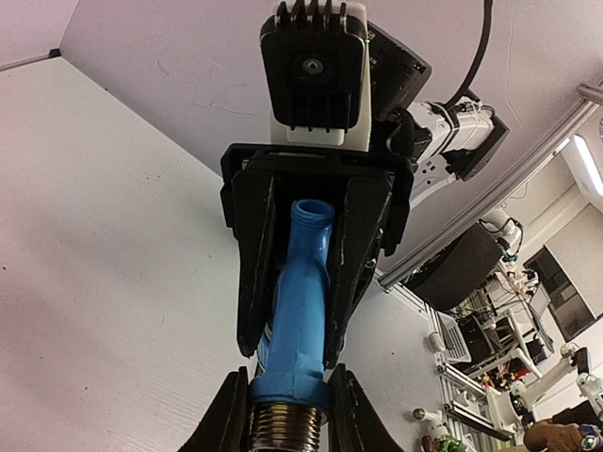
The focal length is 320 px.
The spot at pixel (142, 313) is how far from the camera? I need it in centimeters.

Looks like 36.4 cm.

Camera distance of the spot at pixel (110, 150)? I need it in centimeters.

It's roughly 50.2 cm from the lens.

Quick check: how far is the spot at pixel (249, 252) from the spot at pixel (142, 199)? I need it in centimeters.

I'd say 43.0 cm.

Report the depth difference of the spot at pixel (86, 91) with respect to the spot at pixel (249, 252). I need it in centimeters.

by 42.1 cm

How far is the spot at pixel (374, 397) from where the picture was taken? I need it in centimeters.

The camera is 51.5 cm from the spot at pixel (374, 397).

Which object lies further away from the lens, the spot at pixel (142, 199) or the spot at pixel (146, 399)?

The spot at pixel (142, 199), I'd say.

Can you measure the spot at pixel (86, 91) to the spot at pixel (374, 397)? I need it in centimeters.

Roughly 84.2 cm in a straight line.

